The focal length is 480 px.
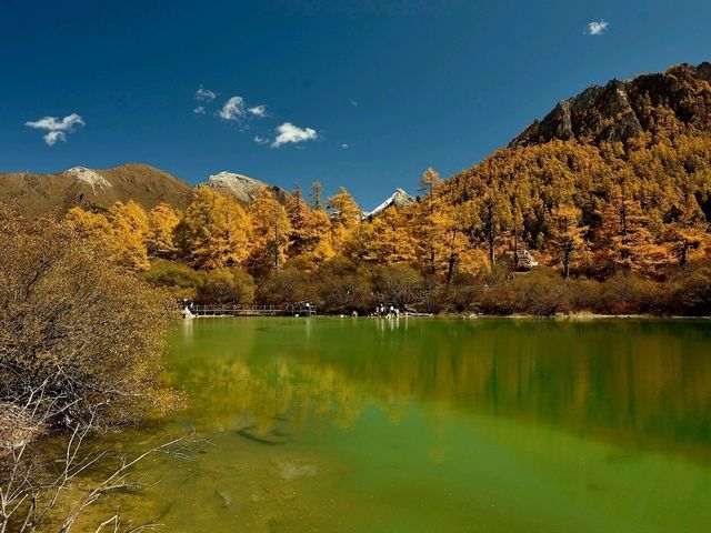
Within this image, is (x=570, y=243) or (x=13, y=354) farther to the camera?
(x=570, y=243)

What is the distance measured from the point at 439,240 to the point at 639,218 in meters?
22.7

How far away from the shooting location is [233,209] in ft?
185

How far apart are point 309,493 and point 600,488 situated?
4.68 m

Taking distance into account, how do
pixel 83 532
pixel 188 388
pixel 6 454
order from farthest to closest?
pixel 188 388
pixel 6 454
pixel 83 532

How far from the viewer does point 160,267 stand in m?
48.5

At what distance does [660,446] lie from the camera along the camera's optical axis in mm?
9711

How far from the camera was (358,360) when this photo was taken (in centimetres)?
2050

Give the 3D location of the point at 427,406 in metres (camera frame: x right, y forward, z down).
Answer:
(1.95, 13.16, 3.83)

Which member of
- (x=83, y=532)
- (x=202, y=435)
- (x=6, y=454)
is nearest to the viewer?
(x=83, y=532)

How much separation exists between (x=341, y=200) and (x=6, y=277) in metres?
58.0

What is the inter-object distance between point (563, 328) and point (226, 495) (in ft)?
103

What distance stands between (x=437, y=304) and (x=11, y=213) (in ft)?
135

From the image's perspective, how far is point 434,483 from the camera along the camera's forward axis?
7.93m

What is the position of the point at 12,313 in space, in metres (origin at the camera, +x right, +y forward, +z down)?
(-5.84, 8.23, 0.80)

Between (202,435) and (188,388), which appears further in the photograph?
(188,388)

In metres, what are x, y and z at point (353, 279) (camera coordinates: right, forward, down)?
(-0.17, 48.75, 1.29)

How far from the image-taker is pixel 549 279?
150 feet

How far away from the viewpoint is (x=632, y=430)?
35.3 feet

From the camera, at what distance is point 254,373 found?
57.8ft

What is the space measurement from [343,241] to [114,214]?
28051 millimetres

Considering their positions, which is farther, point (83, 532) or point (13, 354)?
point (13, 354)

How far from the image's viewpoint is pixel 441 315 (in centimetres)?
4638
